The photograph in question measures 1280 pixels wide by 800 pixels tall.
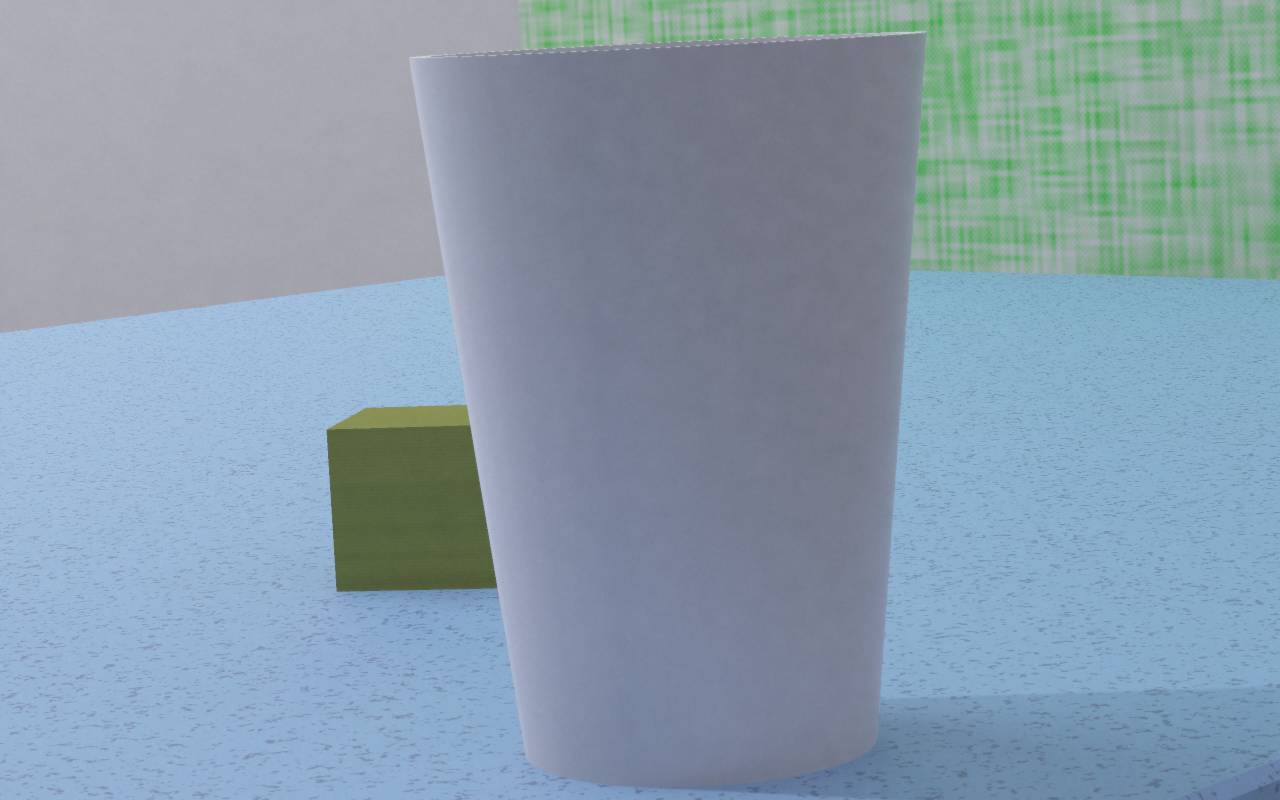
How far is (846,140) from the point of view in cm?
42.2

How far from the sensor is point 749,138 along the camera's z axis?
0.414m

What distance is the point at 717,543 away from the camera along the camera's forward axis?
16.76 inches

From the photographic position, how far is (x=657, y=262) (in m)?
0.417

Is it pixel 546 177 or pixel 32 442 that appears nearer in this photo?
pixel 546 177

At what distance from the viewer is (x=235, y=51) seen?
3.102 metres

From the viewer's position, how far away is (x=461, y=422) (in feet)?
1.952

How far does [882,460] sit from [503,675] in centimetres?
10.0

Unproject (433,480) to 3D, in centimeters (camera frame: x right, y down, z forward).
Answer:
(-4.0, 1.5, 59.3)

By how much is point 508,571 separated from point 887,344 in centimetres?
6.3

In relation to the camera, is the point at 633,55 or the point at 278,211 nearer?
the point at 633,55

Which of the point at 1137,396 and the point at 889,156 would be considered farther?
the point at 1137,396

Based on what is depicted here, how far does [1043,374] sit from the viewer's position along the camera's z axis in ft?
2.906

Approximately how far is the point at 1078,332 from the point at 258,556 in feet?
1.360

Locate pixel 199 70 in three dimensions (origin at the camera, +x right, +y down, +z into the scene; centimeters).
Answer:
(-44.2, -33.0, 310.3)

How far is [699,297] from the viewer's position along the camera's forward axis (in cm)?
41.8

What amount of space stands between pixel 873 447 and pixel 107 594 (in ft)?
0.727
